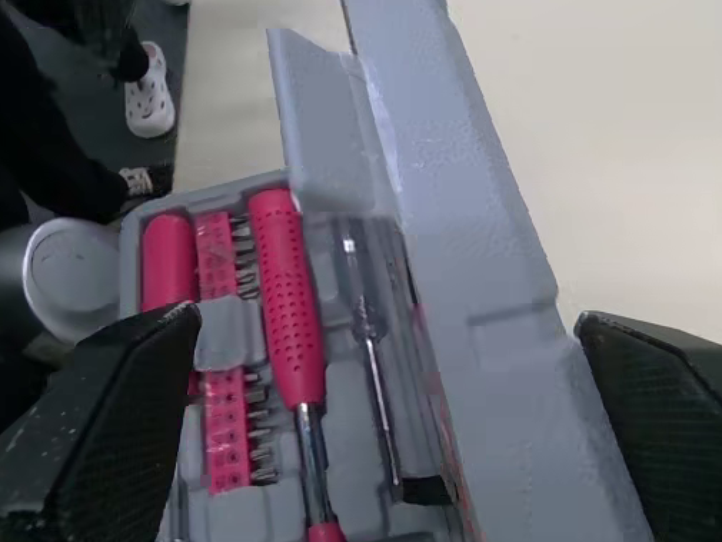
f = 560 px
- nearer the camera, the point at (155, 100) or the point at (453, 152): The point at (453, 152).
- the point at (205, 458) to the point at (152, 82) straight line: 1089 mm.
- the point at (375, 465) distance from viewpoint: 192 mm.
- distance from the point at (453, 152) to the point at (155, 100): 1155 mm.
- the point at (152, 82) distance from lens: 1121 mm.
